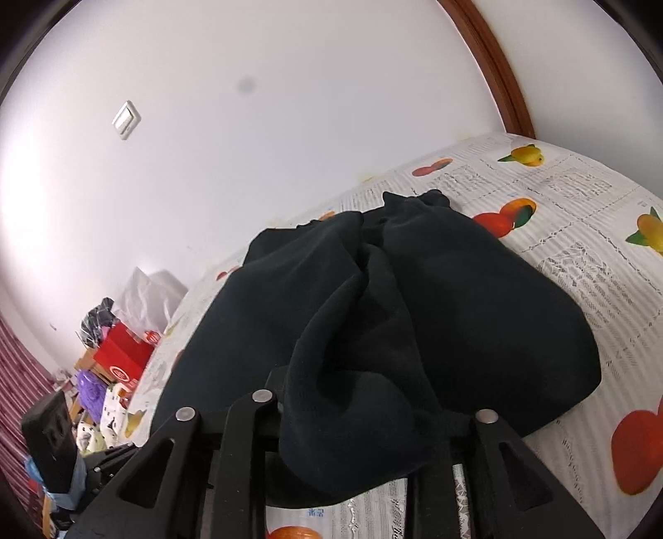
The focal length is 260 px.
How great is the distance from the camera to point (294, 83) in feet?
1.335

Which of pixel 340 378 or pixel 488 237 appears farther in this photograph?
pixel 488 237

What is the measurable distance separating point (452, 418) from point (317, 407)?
0.140ft

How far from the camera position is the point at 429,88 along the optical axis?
15.88 inches

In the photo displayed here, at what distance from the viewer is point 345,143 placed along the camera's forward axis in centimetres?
49.0

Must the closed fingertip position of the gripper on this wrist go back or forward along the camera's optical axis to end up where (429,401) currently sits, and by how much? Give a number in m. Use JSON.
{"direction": "back", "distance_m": 0.055}

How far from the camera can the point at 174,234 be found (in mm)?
615

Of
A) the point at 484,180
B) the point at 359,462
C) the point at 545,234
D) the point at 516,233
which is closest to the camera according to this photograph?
the point at 359,462

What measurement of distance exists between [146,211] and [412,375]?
786 mm

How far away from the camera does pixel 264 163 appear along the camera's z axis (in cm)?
51.6

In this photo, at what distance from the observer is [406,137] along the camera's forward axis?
1.564ft

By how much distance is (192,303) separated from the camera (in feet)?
1.778

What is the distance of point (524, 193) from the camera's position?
217 millimetres

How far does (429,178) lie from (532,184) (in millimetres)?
180

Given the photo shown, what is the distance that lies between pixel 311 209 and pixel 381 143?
22.0cm

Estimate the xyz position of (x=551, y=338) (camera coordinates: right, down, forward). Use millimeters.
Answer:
(122, 30, 103)

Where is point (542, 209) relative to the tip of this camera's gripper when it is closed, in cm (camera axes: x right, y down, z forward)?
(20.7, -11.4, 5.6)

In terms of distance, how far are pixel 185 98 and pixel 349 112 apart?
0.391 metres

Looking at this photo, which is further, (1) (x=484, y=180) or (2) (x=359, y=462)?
(1) (x=484, y=180)

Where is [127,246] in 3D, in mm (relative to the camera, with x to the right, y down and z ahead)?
(-687, -131, 628)

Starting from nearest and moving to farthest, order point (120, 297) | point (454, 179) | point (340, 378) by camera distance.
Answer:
point (340, 378)
point (454, 179)
point (120, 297)

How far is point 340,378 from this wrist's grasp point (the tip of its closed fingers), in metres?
0.048

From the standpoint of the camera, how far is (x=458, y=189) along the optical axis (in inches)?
11.71

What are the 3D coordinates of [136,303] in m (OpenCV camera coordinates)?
(-0.620, 0.056, 0.615)

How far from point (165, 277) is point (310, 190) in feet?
1.811

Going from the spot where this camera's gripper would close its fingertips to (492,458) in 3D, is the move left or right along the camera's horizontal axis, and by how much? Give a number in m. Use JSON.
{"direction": "right", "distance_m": 0.040}
